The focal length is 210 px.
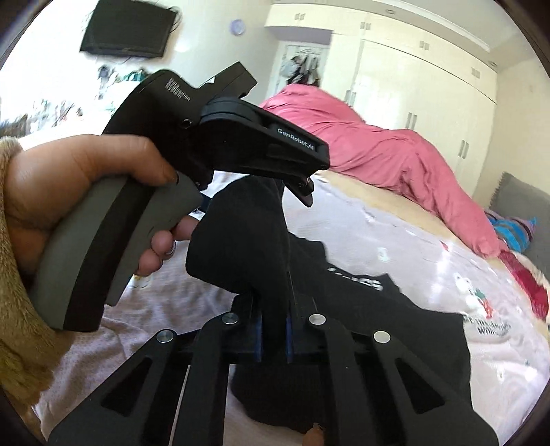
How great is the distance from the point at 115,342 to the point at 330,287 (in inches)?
9.89

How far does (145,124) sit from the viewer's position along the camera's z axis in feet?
0.250

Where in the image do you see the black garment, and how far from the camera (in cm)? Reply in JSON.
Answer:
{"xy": [241, 247], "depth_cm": 9.8}

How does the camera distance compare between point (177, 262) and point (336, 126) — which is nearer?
point (177, 262)

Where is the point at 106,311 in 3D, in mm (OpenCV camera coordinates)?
(-164, 84, 145)

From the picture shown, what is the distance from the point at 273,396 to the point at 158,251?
13.6cm

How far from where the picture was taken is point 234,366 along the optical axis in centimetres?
14.1

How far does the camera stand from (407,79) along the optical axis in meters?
1.674

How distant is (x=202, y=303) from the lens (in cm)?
20.0

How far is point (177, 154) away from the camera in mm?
97

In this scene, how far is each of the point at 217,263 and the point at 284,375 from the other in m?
0.112

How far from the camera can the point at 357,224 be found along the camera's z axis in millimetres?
467

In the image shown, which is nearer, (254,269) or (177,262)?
(254,269)

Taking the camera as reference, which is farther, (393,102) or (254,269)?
(393,102)

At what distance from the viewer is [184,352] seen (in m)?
0.062

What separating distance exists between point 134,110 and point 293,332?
11.5cm

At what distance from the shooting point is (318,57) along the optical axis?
2403mm

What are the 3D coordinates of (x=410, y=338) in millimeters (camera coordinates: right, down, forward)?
(170, 140, 192)
